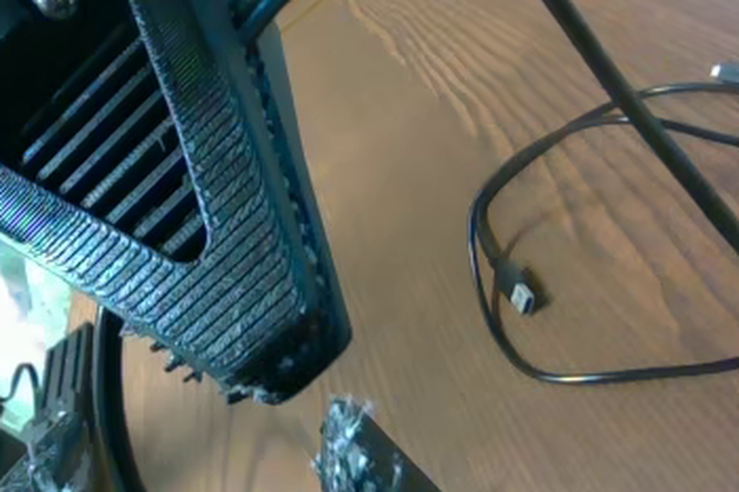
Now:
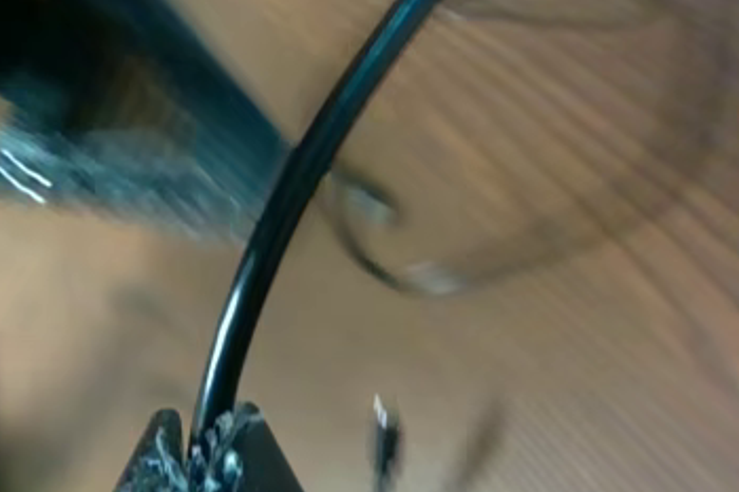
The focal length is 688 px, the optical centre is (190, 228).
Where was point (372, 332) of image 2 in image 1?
[502, 411]
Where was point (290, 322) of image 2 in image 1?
[418, 386]
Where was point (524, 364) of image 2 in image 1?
[661, 471]
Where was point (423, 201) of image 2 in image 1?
[571, 294]
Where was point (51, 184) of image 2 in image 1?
moved
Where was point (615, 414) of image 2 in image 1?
out of view
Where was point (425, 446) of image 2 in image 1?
out of view
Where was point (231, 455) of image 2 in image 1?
on the gripper
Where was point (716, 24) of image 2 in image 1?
out of view
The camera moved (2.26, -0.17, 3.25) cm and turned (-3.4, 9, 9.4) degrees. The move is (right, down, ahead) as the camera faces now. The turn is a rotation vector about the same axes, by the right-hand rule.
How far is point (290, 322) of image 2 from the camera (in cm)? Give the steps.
Same point in image 1: (418, 386)
Lens distortion: small
With the camera's turn undone = (418, 386) rotated by (3.4, -9, -9.4) degrees = (320, 310)
Shift in x = 320 - 290 = 30 px
Pixels from centre = 320 - 190 = 130 px
Depth = (focal length · move right - pixels from centre · move ahead) / shift = (688 · 2.26 - 130 · 3.25) / 30 = (1554.88 - 422.5) / 30 = 1132.38 / 30 = 37.7 cm
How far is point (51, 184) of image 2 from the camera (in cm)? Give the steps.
Same point in image 1: it moved, so can't triangulate
Estimated depth ≈ 15.4 cm
